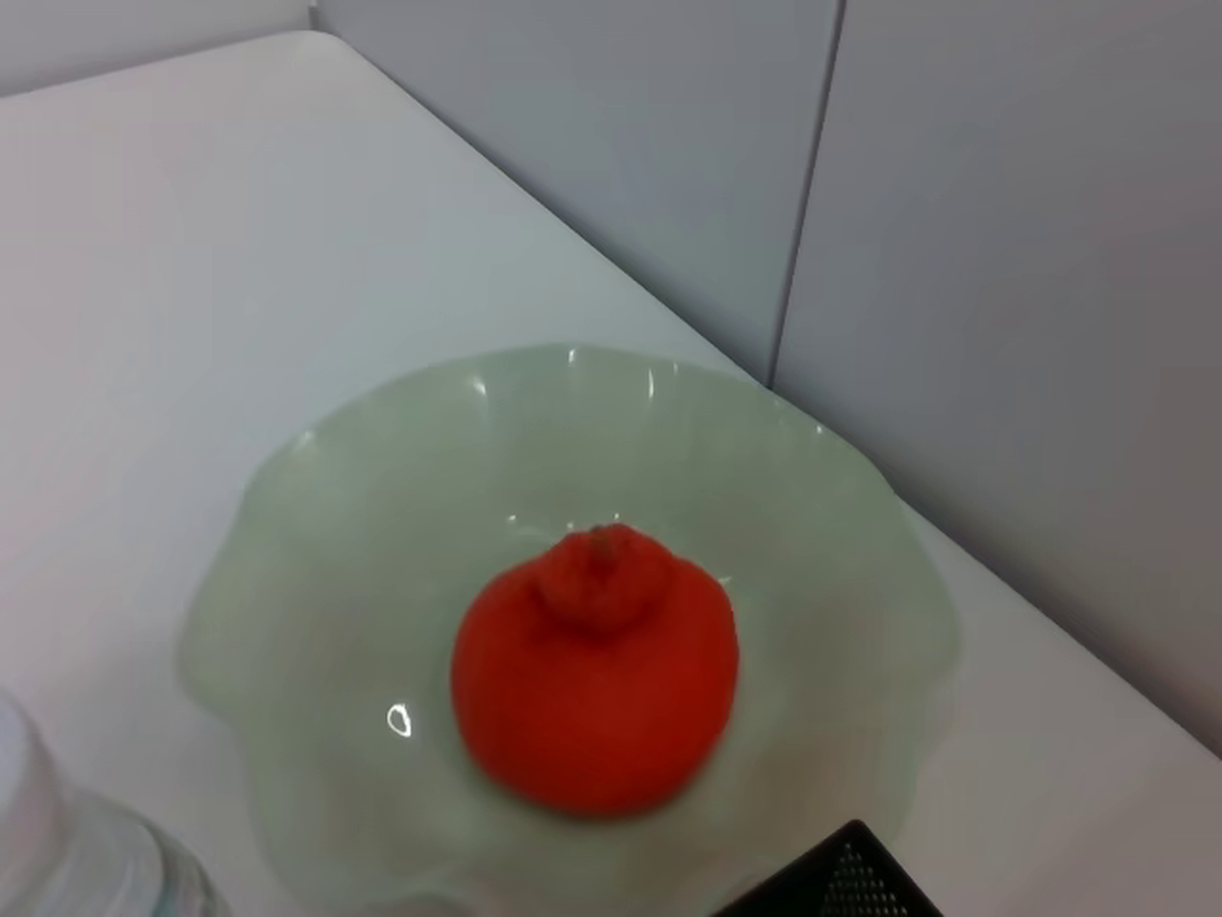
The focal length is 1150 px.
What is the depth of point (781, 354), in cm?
47.9
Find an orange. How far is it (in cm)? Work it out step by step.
Position in the image: (596, 669)
Edge pixels: (522, 796), (666, 548)
Size in the image = sqrt((666 - 522)^2 + (796 - 548)^2) = 287 px
Real size: about 7.9 cm
Distance = focal length * real size / size in the image = 1150 * 7.9 / 287 = 31.7 cm
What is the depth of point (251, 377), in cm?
47.8
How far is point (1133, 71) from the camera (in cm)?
30.7
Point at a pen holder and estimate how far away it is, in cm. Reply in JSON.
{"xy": [841, 883], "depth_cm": 22.8}
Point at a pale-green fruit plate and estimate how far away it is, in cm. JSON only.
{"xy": [344, 516], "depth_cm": 37.4}
